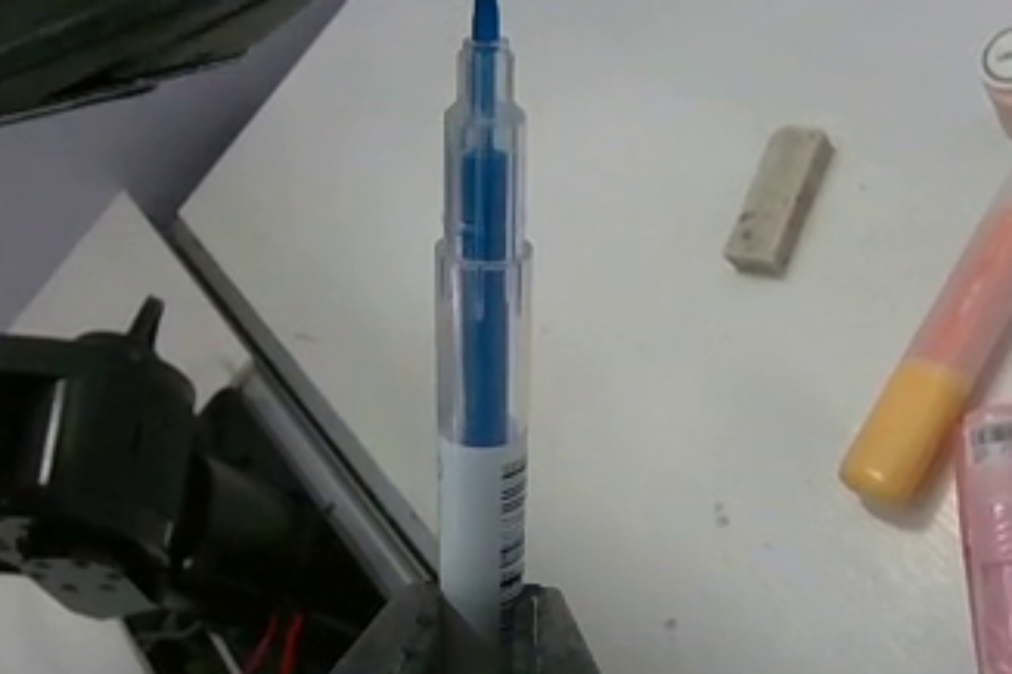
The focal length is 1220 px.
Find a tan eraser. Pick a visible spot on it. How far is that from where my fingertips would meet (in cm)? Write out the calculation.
Where the fingertips would meet: at (478, 620), depth: about 14.9 cm
Tan eraser: at (780, 206), depth: about 43.0 cm
Ahead = object depth - fingertip depth = 43.0 - 14.9 = 28.1 cm
Right of the fingertips: about 9.5 cm
Down from the fingertips: about -11.0 cm
Straight-line distance = sqrt(ahead^2 + right^2 + down^2) = sqrt(28.1^2 + 9.5^2 + (-11.0)^2) = 31.6 cm
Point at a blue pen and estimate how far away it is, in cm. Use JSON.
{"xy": [482, 256], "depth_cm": 11.8}
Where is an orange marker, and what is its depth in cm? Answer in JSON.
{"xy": [889, 464], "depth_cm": 36.4}
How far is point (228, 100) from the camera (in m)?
0.706
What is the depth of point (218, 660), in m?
0.515
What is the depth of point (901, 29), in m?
0.441
